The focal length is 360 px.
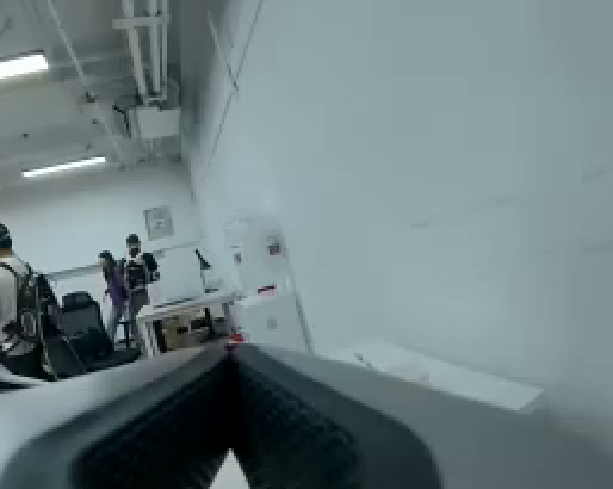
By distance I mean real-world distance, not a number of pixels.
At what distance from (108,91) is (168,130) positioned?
0.758 m

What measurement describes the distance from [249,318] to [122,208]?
2955mm

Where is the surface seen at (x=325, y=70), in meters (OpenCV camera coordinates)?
(0.074, -0.541, 1.052)

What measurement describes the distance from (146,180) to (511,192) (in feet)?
13.720

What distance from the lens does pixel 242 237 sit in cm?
187.7

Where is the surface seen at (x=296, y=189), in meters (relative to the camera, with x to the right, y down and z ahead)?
(-0.038, -0.232, 1.545)

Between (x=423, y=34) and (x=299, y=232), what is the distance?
1.115 metres

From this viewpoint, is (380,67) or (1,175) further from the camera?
(1,175)

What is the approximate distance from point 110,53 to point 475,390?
349.4 centimetres

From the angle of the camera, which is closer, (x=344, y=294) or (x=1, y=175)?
(x=344, y=294)

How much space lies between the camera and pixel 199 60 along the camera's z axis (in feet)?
8.091

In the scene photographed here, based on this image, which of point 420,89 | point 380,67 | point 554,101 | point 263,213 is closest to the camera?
point 554,101

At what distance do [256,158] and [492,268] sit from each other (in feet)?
4.826

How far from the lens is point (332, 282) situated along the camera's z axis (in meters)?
1.487

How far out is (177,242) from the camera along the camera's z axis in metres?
4.170

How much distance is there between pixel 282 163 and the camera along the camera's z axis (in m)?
1.617

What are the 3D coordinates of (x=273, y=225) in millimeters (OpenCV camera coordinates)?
(-176, -98, 1931)

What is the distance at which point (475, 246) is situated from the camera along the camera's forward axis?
758mm

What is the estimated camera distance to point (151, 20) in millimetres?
1746

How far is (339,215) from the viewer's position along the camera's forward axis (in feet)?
4.166

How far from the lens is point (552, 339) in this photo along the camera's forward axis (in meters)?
0.636

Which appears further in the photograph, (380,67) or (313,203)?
(313,203)

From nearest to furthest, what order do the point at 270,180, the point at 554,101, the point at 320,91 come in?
the point at 554,101 → the point at 320,91 → the point at 270,180
